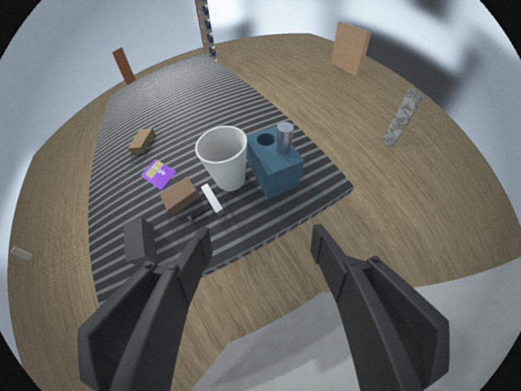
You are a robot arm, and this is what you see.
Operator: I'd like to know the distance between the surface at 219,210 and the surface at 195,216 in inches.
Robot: 2
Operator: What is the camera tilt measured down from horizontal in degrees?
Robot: 61
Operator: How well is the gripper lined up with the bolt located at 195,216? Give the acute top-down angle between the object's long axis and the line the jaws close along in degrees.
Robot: 31
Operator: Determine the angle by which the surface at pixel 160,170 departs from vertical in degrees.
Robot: 90
